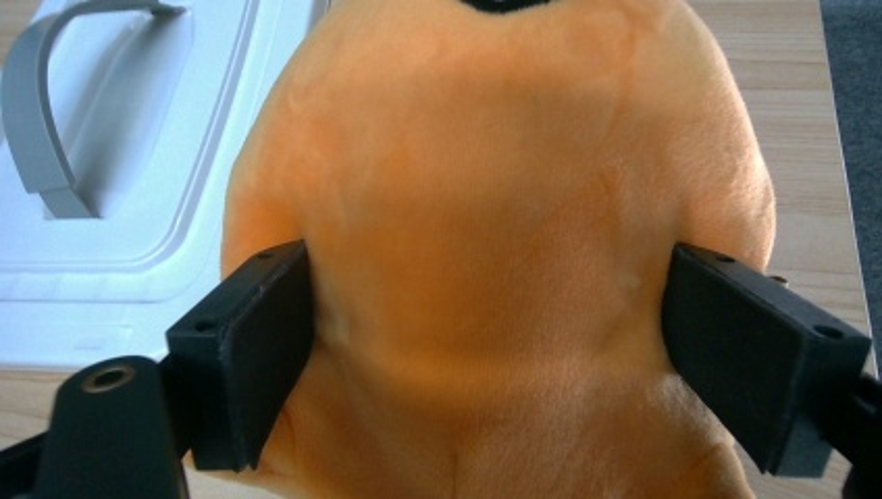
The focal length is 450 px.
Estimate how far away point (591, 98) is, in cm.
9.4
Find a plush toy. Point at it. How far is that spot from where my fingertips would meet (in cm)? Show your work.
Where the fingertips would meet: pixel (475, 283), depth ≈ 11.2 cm
Plush toy: pixel (500, 229), depth ≈ 9.5 cm
Forward = object depth - fingertip depth = 9.5 - 11.2 = -1.7 cm
Right of the fingertips ≈ 0.4 cm
Down from the fingertips ≈ -1.3 cm
Distance = √(forward² + right² + down²) = √((-1.7)² + 0.4² + (-1.3)²) = 2.2 cm
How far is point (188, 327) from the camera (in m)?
0.07
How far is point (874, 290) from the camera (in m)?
0.67
